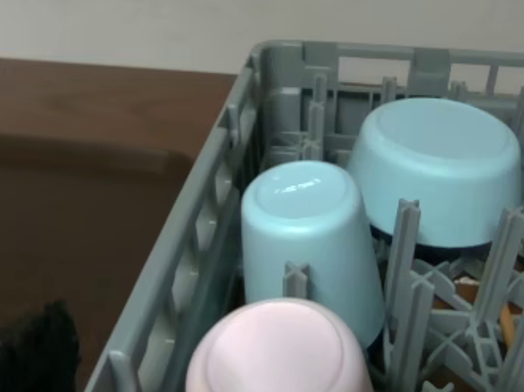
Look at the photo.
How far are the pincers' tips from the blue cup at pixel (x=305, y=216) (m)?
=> Approximately 0.130 metres
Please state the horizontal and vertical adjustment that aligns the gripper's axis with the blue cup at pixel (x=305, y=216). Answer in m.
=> 0.005 metres to the left; 0.047 metres down
